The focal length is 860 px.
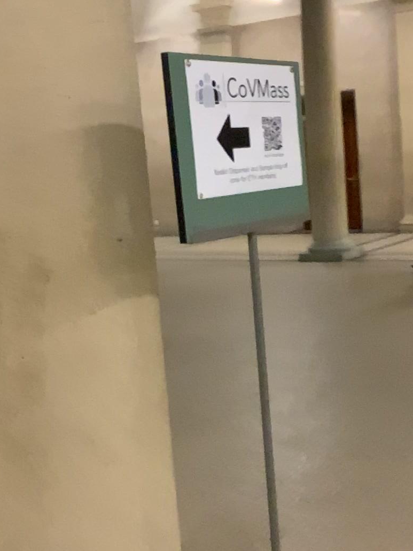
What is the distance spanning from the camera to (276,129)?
206 cm

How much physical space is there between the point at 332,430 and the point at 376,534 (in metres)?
1.26

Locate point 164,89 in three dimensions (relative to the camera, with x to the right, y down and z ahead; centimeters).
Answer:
(-9, -39, 179)

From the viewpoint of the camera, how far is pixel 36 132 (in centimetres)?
200

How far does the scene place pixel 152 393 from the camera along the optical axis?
224 centimetres

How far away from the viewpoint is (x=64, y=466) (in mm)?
2106

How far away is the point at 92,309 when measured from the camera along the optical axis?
2087mm

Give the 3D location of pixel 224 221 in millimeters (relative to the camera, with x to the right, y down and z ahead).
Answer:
(41, -122, 1935)

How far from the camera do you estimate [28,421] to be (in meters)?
2.09

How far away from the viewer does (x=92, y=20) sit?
2040 millimetres

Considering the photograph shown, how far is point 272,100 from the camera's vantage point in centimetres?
205

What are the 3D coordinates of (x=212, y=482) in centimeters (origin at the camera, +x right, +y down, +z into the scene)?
(3, 102, 423)

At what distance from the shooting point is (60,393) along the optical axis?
82.1 inches
